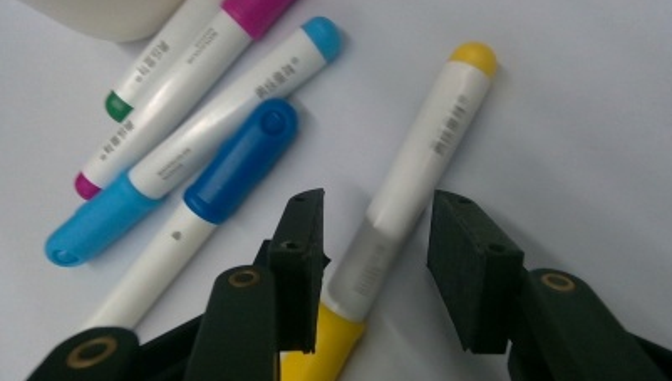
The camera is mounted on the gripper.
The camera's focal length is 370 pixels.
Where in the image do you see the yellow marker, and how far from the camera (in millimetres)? 423,167, 109 mm
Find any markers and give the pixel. 195,116
